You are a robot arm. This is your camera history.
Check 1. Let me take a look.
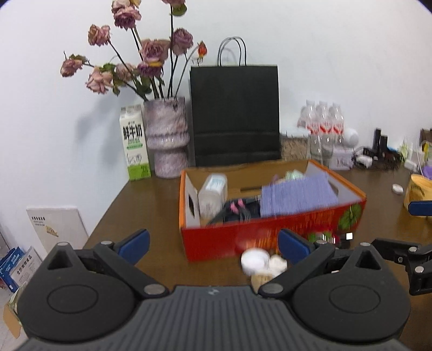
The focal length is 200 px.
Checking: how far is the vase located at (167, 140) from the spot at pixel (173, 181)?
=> Roughly 0.121 metres.
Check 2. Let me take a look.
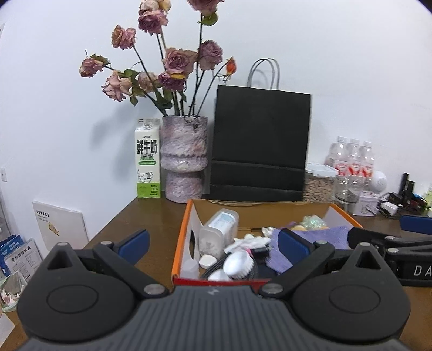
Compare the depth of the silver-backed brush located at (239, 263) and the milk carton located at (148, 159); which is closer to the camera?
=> The silver-backed brush.
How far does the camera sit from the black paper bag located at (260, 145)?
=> Roughly 0.506 metres.
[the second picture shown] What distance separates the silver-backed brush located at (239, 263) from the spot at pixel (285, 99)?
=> Roughly 0.414 metres.
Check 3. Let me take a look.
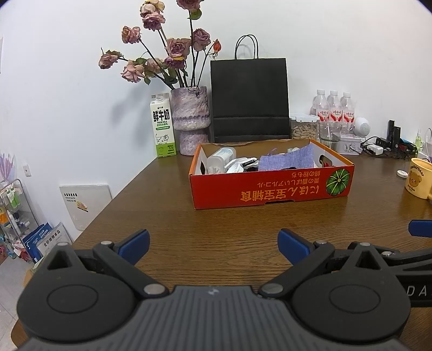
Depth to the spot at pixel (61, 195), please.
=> Roughly 1.024 metres.
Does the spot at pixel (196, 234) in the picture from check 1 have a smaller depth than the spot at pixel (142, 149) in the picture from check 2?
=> Yes.
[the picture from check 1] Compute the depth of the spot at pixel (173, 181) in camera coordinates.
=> Roughly 0.589 metres.
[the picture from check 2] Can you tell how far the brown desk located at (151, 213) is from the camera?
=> Roughly 0.495 metres.
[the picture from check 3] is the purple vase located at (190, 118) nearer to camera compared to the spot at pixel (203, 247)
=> No.
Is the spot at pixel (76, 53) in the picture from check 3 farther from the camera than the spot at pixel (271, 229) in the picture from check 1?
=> Yes.
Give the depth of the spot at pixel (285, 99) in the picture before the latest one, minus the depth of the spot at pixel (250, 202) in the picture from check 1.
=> 0.122 metres.
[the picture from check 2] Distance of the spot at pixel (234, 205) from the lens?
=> Roughly 0.416 metres.
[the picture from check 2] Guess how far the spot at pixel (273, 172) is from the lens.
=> Roughly 0.518 metres.
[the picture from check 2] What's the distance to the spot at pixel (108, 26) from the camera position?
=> Roughly 0.517 metres.
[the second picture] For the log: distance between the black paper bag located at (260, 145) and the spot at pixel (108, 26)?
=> Roughly 0.723 metres.
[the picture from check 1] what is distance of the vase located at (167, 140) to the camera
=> Roughly 0.553 metres.
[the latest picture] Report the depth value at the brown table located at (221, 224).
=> Roughly 0.330 metres.
